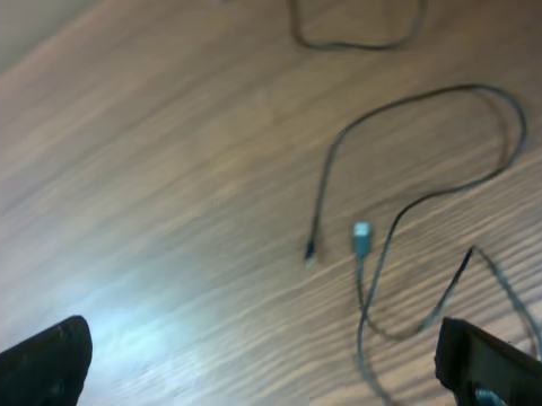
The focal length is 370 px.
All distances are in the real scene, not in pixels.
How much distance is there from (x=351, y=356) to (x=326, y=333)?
0.030 metres

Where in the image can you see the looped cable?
(425, 197)

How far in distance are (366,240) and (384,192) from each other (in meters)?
0.052

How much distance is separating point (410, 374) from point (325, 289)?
10.3 centimetres

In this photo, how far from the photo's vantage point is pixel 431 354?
1.049ft

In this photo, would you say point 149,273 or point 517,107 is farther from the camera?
point 149,273

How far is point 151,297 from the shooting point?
0.408 m

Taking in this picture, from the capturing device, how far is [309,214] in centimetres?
37.9

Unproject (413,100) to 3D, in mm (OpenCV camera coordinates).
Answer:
(147, -105, 375)

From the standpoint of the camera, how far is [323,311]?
35.3cm

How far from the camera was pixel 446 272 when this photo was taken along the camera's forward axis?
0.331 meters

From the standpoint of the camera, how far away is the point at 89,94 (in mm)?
505

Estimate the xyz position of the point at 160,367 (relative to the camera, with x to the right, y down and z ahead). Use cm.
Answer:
(-11.7, 17.4, 38.7)

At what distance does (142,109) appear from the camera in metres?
0.472

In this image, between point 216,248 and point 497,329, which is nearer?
point 497,329

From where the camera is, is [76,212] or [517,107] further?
[76,212]

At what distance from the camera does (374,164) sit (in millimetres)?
372

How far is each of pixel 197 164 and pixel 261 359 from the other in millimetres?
226
